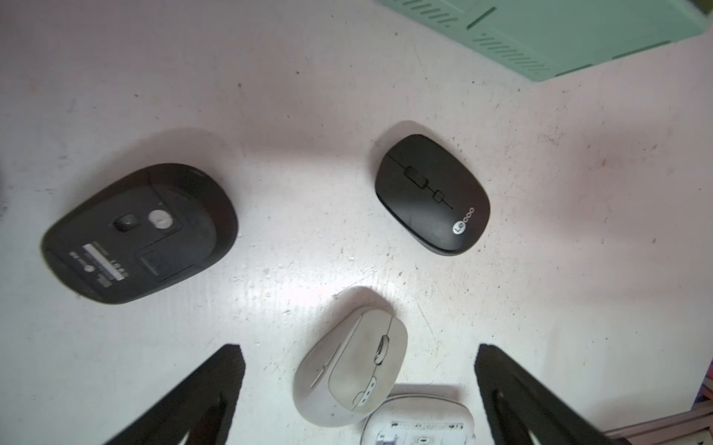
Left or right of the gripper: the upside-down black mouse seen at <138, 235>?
left

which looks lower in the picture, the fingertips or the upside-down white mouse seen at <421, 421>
The upside-down white mouse seen at <421, 421>.

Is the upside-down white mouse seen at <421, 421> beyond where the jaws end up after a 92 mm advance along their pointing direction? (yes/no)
No.

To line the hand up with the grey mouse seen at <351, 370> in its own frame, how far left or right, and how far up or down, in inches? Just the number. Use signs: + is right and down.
(-0.2, 3.1)

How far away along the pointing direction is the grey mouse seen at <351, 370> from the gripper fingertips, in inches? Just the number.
1.9

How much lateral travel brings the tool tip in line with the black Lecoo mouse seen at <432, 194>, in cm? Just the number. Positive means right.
5.0

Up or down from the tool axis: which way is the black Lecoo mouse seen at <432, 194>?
up

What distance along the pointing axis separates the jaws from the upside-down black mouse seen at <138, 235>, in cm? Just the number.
5.0

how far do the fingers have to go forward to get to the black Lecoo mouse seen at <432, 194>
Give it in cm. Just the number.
9.5

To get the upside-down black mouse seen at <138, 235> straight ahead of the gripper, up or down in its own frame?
up

